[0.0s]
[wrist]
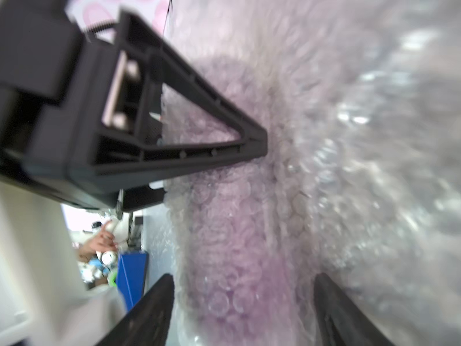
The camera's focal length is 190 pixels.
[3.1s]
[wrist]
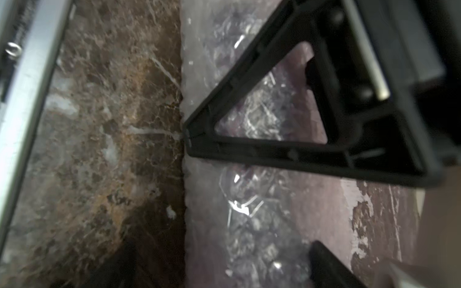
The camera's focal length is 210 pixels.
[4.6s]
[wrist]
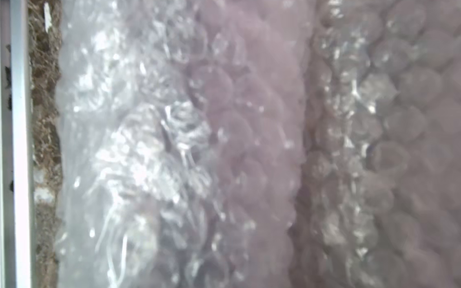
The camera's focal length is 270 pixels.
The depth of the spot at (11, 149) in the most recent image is 12.8 cm.
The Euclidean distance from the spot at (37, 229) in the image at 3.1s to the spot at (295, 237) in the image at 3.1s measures 11.1 cm.
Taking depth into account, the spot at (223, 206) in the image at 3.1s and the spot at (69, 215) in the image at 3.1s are 7.1 cm apart.
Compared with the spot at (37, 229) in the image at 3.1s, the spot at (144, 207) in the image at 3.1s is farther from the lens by 2.6 cm.
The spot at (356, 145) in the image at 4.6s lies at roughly 11.5 cm from the camera.
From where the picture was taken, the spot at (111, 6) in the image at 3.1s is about 10.7 cm away.
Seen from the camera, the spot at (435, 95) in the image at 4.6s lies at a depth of 11.4 cm.
